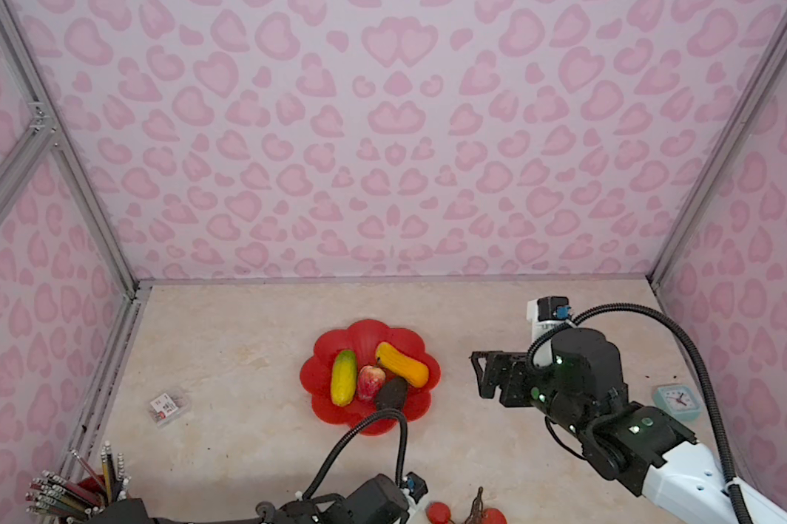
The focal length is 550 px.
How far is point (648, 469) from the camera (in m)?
0.535
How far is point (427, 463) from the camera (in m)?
0.955
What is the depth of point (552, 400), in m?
0.654
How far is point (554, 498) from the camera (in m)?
0.916
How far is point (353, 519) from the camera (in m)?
0.654
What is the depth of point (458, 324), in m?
1.160
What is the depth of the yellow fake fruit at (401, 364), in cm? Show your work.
Edges: (375, 349), (427, 380)
True span: about 11.5 cm
Span in pixels = sqrt((427 - 375)^2 + (380 - 349)^2) = 61 px
Distance = focal length * true span / span in pixels = 550 * 11.5 / 61 = 103.7 cm
